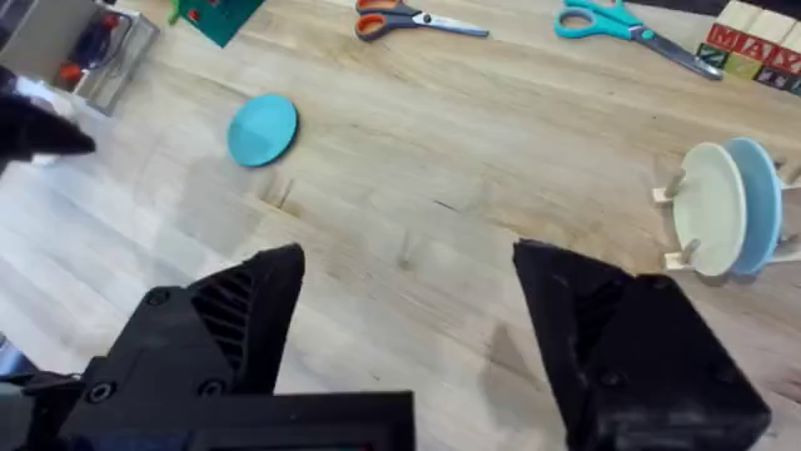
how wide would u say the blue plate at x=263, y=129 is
About 11.8 centimetres.
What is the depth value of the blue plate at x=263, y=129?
About 66.4 centimetres.
